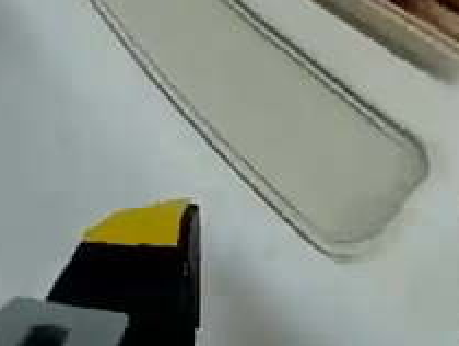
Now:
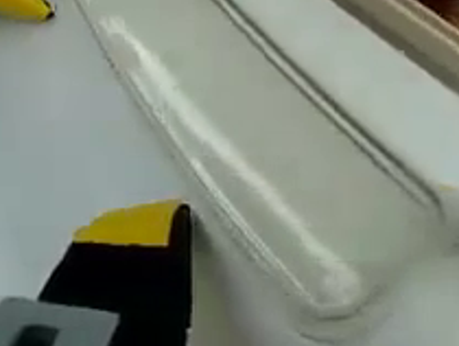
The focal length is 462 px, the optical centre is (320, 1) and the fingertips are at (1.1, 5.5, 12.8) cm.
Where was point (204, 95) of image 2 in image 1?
[221, 73]
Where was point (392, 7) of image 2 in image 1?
[359, 0]
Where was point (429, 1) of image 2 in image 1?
out of view
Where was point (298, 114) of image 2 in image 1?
[300, 84]
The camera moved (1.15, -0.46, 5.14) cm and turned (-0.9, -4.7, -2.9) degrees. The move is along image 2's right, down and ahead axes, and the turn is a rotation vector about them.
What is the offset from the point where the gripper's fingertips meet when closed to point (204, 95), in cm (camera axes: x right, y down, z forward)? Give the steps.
Match in image 1: (221, 73)
Lens distortion: small
With the camera's turn undone = (221, 73) rotated by (0.9, 4.7, 2.9) degrees = (257, 61)
Disparity in x = 257 - 204 = 53 px
Pixels from centre = 257 - 320 = -63 px
Depth = (focal length · move right - pixels from centre · move ahead) / disparity = (462 · 1.15 - (-63) · 5.14) / 53 = (531.3 - (-323.82)) / 53 = 855.12 / 53 = 16.1 cm
Right of the camera ≈ -4.2 cm
Down from the camera ≈ 3.4 cm
From the fingertips = (right, down, depth) - fingertips = (-4.2, 3.4, 16.1) - (1.1, 5.5, 12.8) = (-5.3, -2.1, 3.3) cm
Between the fingers? no
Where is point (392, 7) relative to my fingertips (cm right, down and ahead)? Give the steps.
Match in image 1: (359, 0)
Lens distortion: too large to triangulate
Depth by eye ≈ 16.7 cm
Right of the camera = (x - centre x) · depth / focal length = (392 - 320) · 16.7 / 462 = 2.6 cm
Down from the camera = (y - centre y) · depth / focal length = (7 - 1) · 16.7 / 462 = 0.2 cm
From the fingertips = (right, down, depth) - fingertips = (2.6, 0.2, 16.7) - (1.1, 5.5, 12.8) = (1.5, -5.3, 3.9) cm
Between the fingers? no
